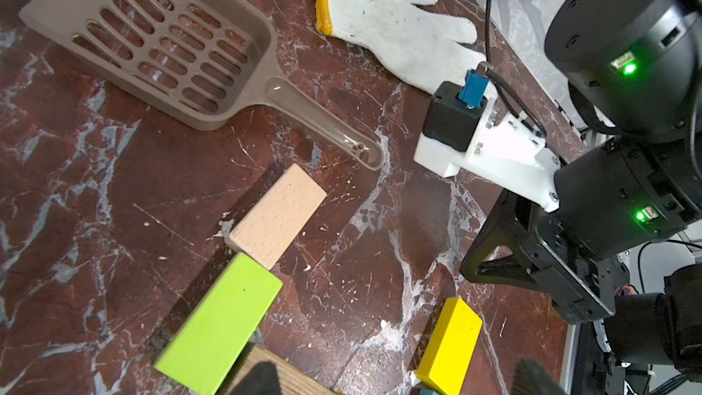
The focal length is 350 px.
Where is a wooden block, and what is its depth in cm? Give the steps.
Pixel: (268, 229)
Opposite edges: (248, 254), (308, 176)
Size in pixels = sqrt((308 - 248)^2 + (254 - 176)^2) = 98 px
Physical size ≈ 5.7 cm
Depth = focal length * physical size / size in pixels = 350 * 5.7 / 98 = 20.4 cm
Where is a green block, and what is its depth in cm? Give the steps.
Pixel: (201, 353)
Opposite edges: (195, 308), (247, 342)
Size in pixels = sqrt((247 - 195)^2 + (342 - 308)^2) = 62 px
Physical size ≈ 3.0 cm
Depth = focal length * physical size / size in pixels = 350 * 3.0 / 62 = 16.9 cm
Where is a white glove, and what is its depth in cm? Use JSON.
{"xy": [365, 11], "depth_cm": 31.8}
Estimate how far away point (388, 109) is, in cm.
31.1
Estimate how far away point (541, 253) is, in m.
0.190
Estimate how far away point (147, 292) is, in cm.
17.7
